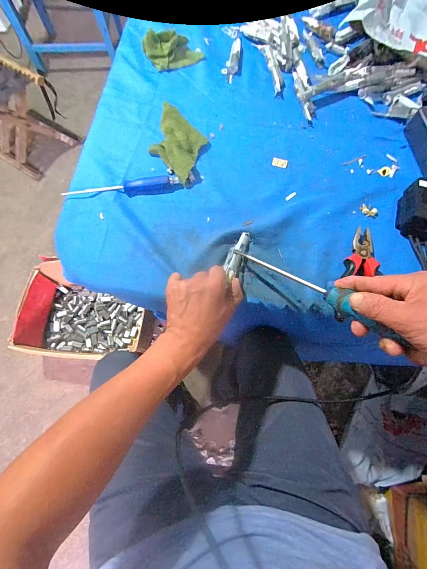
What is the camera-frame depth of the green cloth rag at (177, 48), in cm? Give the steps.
Edges: (144, 52), (202, 52)
Real span across the view ≈ 12.1 cm
Span in the image = 202 - 144 = 58 px
Focal length ≈ 280 px
Depth = focal length · real span / span in the image = 280 · 12.1 / 58 = 58.4 cm
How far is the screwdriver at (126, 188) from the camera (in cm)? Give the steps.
Edges: (62, 195), (180, 183)
Real span across the view ≈ 19.7 cm
Span in the image = √((180 - 62)² + (195 - 183)²) = 119 px
Depth = focal length · real span / span in the image = 280 · 19.7 / 119 = 46.4 cm
